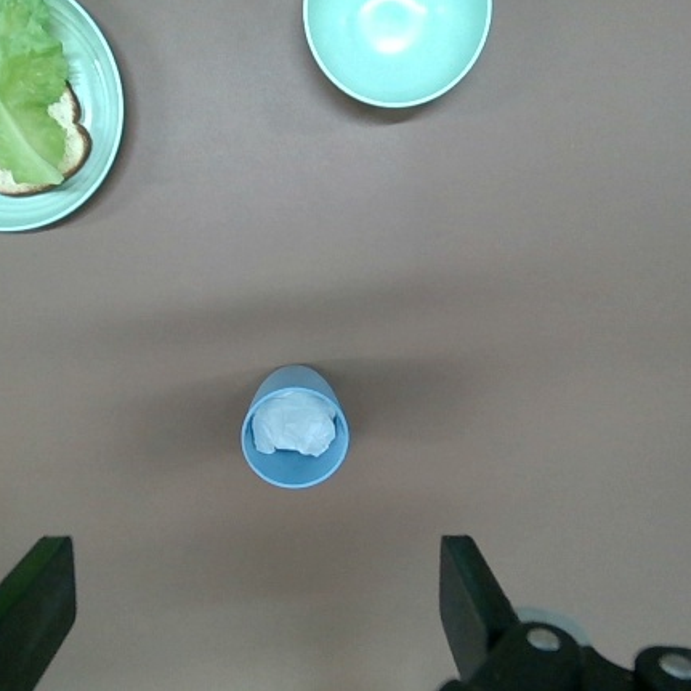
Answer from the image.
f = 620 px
| fingers to the crumpled white wad near (294, 428) forward along the approach axis | 33.6 centimeters |
